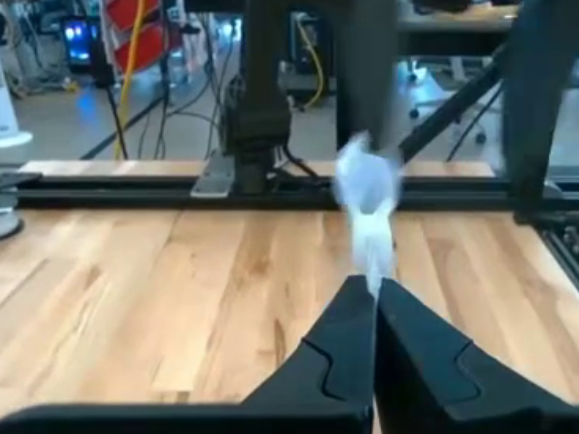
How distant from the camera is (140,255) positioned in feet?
1.974

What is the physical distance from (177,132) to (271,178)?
2.683m

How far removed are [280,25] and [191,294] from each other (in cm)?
30.0

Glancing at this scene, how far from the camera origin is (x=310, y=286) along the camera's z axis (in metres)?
0.531

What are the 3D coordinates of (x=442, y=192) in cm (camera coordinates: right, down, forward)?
(21.2, -3.3, 68.8)

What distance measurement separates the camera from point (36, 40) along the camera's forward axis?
4.574 m

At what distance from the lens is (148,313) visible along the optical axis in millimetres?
502

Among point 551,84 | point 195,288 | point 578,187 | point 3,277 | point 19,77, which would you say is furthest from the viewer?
point 19,77

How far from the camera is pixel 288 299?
1.682ft

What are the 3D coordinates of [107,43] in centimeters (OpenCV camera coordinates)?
(-139.5, -134.3, 402.8)

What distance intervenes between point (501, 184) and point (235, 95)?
38.4 centimetres

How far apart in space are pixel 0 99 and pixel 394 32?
3740 millimetres

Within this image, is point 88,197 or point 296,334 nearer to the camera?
point 296,334

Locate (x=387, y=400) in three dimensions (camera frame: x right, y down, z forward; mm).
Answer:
(16, 31, 84)

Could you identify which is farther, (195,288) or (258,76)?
(258,76)

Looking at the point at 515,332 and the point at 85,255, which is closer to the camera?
the point at 515,332

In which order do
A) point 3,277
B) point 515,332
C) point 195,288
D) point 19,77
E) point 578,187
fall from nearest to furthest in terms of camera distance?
point 515,332 < point 195,288 < point 3,277 < point 578,187 < point 19,77

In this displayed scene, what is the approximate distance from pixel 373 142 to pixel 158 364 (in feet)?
1.246

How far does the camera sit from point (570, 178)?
2.252ft

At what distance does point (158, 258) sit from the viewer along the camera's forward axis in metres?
0.593

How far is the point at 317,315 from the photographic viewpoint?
48.7 centimetres

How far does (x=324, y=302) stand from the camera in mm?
504

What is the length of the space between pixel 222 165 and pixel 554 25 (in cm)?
68.1
